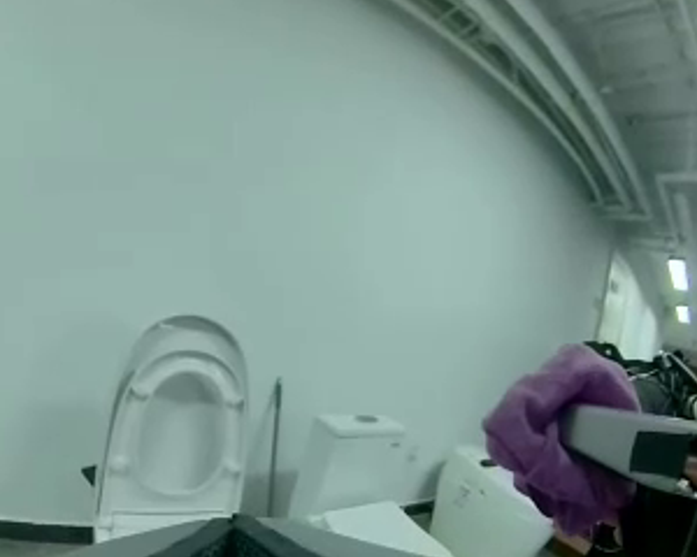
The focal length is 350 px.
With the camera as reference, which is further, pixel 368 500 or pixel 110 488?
pixel 368 500

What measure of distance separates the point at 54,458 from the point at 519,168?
297.6 centimetres

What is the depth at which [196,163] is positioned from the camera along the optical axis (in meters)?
1.126

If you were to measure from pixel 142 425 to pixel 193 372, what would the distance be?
0.666ft

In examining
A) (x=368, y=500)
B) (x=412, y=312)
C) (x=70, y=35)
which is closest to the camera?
(x=70, y=35)

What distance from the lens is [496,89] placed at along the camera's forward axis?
227.1 centimetres

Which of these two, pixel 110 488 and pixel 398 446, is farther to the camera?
pixel 398 446

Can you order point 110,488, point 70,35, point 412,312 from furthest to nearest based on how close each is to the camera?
point 412,312
point 70,35
point 110,488

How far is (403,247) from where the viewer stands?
1.725 meters

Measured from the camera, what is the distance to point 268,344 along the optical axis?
1300mm

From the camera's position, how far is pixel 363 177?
5.164ft

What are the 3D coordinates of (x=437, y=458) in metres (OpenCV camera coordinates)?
(0.583, 1.033, 2.006)

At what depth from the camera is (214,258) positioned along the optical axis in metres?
1.168

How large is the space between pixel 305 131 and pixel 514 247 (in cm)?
161.3

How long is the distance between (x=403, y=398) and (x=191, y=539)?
70.98 inches

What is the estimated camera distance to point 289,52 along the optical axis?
135.0 centimetres

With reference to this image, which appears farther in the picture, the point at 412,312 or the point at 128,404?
the point at 412,312

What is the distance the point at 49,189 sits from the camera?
82.3 cm

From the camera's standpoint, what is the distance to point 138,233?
1003 millimetres

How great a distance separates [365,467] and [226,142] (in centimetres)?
127.1

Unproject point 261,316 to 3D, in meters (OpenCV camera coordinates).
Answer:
(-0.317, 0.139, 1.283)

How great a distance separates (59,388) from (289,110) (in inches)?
52.49

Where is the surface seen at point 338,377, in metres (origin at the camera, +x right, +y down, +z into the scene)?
(-0.033, 0.422, 1.509)
